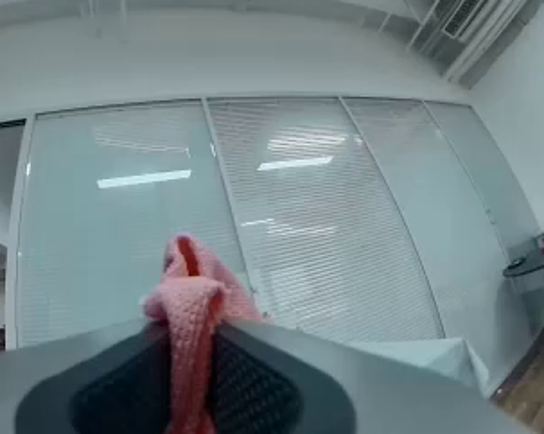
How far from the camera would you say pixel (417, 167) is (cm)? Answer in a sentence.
Looking through the camera, pixel (417, 167) is about 212.7 cm away.
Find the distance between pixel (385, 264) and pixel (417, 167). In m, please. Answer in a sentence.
The straight-line distance between pixel (385, 264) and pixel (417, 167) is 0.948 m.
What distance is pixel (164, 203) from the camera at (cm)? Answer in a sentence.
The range from the camera to pixel (164, 203) is 128.6 cm.
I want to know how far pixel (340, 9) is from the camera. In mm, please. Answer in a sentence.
The camera is separated from pixel (340, 9) by 2593 mm.
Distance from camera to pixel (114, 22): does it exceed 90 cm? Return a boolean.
true
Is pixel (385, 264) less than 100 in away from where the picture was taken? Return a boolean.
true
